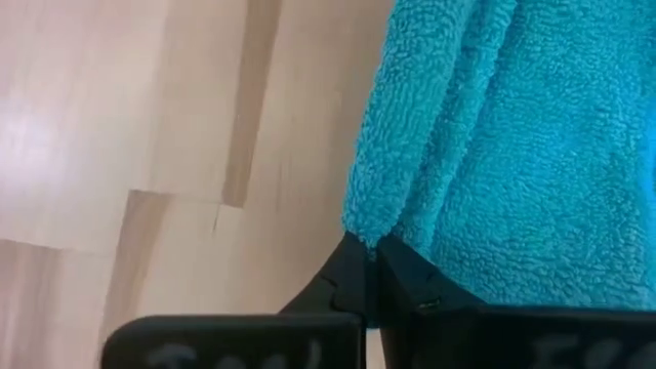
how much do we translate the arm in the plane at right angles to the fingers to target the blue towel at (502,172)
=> Right: 55 millimeters, up: 16 millimeters.
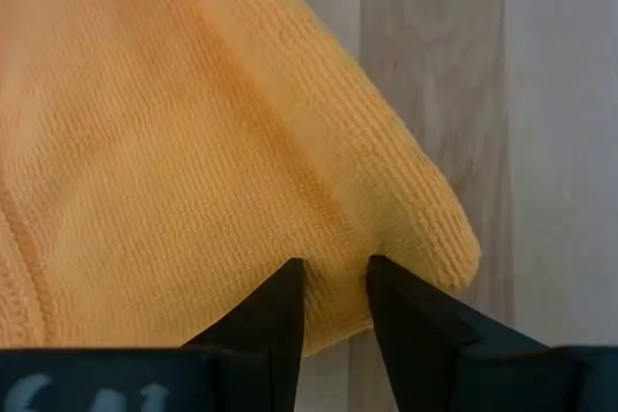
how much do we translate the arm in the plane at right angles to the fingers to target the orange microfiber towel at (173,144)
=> Left: 51 millimeters, up: 35 millimeters.
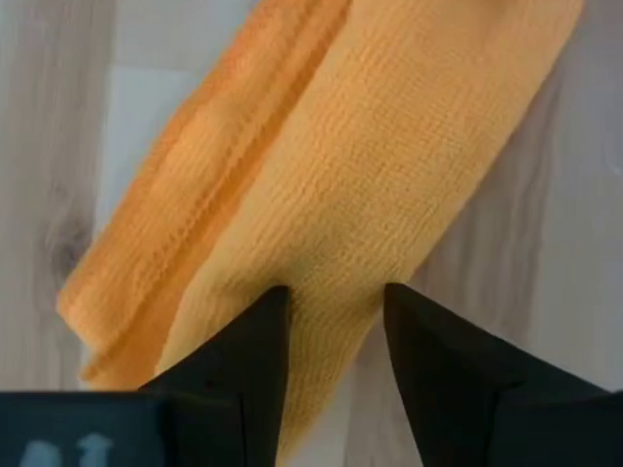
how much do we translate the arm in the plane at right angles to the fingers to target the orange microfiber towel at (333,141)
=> Left: 0 millimeters, up: 38 millimeters.
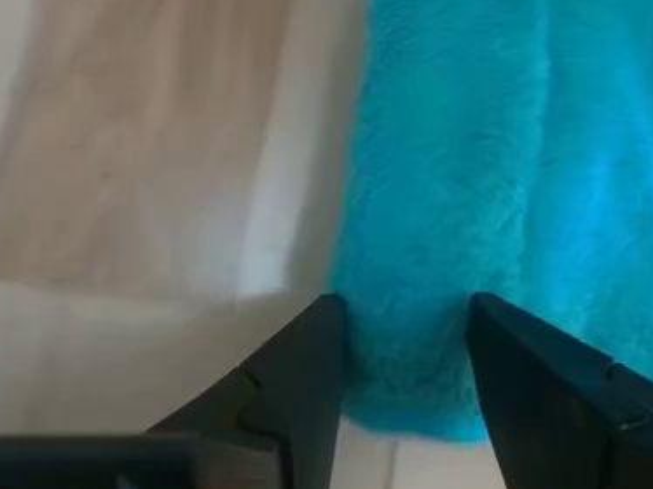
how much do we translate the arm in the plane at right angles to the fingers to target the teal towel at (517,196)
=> Right: 30 millimeters, up: 12 millimeters.
